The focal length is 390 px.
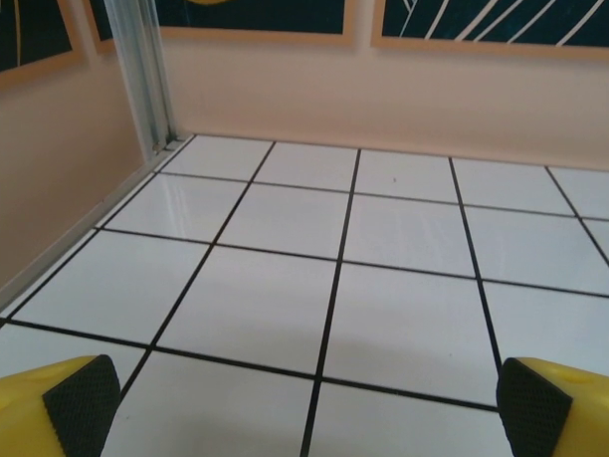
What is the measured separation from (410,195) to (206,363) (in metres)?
0.239

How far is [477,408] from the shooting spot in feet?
0.655

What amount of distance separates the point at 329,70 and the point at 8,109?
12.02 inches

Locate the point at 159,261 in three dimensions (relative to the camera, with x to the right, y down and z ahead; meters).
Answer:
(-0.107, 0.024, 0.290)

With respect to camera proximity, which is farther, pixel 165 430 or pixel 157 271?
pixel 157 271

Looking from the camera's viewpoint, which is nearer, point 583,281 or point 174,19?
point 583,281

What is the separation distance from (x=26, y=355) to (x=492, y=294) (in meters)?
0.292

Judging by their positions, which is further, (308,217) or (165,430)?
(308,217)

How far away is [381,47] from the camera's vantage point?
1.375ft

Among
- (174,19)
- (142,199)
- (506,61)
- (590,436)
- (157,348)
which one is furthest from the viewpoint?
(174,19)

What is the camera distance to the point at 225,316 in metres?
0.248

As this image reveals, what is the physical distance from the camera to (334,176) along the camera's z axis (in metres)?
0.397

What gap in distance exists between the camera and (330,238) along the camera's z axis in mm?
314

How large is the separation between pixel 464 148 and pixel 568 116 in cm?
10.8

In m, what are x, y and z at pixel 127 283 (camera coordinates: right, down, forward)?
(-0.123, 0.038, 0.271)

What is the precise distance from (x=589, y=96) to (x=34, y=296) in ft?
1.743

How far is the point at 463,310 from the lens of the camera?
0.254 m

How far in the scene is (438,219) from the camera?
33.8 cm

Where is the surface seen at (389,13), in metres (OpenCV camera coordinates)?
(0.087, -0.219, 0.401)

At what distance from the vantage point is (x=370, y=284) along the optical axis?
27.3 centimetres

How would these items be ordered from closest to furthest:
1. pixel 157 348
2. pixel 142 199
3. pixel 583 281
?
pixel 157 348, pixel 583 281, pixel 142 199

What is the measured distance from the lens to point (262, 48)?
1.447 ft

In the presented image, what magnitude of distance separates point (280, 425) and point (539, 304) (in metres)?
0.187
